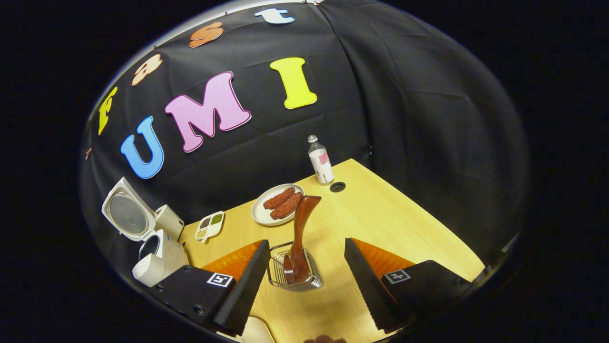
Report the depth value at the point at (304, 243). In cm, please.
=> 36.0cm.
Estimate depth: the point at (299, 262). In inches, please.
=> 8.5in.
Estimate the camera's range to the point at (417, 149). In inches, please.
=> 23.7in.
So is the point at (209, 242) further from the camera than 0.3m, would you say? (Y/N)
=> Y.
